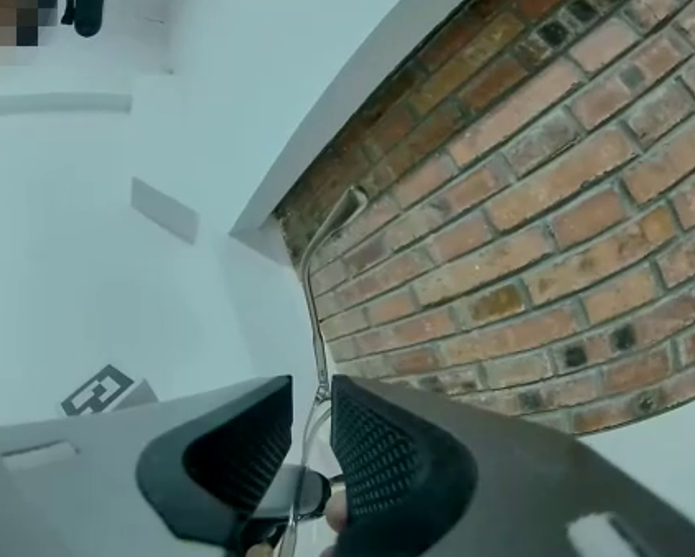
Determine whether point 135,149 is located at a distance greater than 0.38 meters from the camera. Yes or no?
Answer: Yes.
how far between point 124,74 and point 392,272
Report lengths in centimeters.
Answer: 125.8
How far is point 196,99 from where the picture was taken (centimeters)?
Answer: 57.1
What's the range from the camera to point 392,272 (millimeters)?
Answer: 483
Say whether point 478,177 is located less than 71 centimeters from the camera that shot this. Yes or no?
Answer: Yes.
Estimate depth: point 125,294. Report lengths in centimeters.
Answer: 46.8
